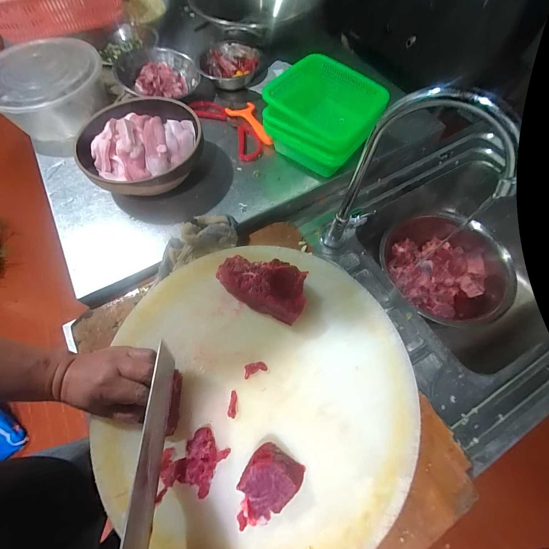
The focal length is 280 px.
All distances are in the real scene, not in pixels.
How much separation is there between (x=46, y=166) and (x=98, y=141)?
0.195m

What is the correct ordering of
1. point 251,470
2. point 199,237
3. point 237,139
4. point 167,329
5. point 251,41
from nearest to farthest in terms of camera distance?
point 251,470 → point 167,329 → point 199,237 → point 237,139 → point 251,41

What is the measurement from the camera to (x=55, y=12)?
0.633 meters

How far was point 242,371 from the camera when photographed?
1.236ft

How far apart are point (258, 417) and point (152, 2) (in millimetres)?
1134

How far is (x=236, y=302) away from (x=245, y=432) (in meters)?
0.173

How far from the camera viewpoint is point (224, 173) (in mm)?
565

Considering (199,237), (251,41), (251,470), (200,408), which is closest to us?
(251,470)

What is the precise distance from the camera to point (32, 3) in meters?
0.611

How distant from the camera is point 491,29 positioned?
1.273 m

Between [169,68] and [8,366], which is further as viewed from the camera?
[169,68]

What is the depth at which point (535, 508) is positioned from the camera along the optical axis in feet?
3.703

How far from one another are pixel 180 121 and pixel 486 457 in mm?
725

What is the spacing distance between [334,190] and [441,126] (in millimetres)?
284

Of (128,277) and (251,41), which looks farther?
(251,41)

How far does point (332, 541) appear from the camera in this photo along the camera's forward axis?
11.59 inches

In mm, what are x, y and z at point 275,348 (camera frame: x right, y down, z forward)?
(2, 106, 392)

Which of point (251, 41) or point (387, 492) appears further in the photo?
point (251, 41)

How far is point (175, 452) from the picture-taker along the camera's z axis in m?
0.335

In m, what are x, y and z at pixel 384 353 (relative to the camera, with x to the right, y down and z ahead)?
(0.151, 0.109, 0.381)

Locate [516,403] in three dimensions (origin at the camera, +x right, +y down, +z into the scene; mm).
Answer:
(370, 198, 422)

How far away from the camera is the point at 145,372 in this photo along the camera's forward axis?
0.319 meters

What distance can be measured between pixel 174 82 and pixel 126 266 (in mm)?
476
